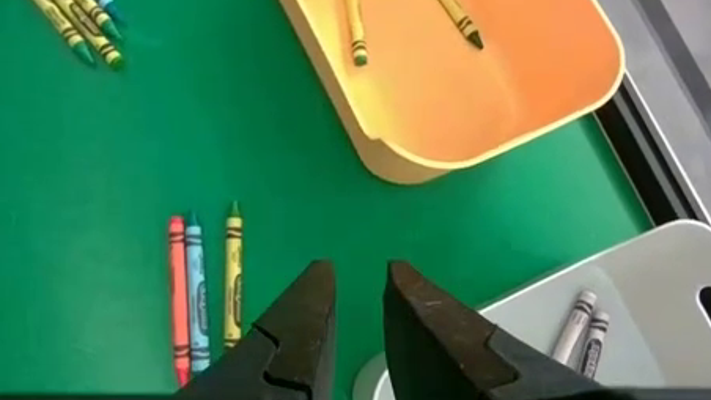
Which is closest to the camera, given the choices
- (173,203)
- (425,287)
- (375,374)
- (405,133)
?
(425,287)

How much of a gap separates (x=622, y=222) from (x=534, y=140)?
7.7 cm

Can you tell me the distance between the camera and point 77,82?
0.958ft

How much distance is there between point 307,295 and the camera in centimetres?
8.7

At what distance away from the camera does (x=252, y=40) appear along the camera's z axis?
0.323 m

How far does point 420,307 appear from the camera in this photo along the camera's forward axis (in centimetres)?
8.4

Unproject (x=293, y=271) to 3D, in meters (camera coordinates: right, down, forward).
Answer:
(-0.036, 0.041, 0.291)

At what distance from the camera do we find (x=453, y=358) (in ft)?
0.228

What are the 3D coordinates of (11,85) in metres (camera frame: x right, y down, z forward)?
(-0.199, -0.066, 0.283)

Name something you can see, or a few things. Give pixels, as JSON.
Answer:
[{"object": "clear bin", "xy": [535, 320]}]

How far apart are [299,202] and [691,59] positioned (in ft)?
5.372

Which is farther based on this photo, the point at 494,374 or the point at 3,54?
the point at 3,54

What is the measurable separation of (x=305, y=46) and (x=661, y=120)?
1444 millimetres

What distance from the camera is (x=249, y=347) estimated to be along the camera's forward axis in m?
0.068

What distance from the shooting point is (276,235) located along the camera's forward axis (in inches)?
11.59

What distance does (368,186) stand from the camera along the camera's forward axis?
314mm

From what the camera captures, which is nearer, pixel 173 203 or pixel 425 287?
pixel 425 287

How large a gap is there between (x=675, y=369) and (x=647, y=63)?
1.434m
